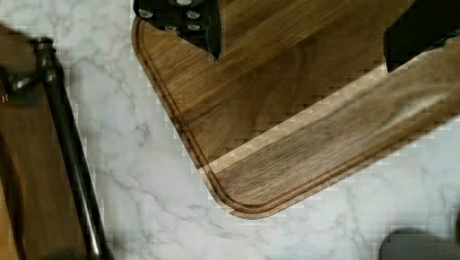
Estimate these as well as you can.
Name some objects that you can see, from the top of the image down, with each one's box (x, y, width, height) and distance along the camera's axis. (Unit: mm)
1. wooden cutting board: [132, 0, 328, 219], 392 mm
2. wooden cutting board: [0, 26, 87, 234], 360 mm

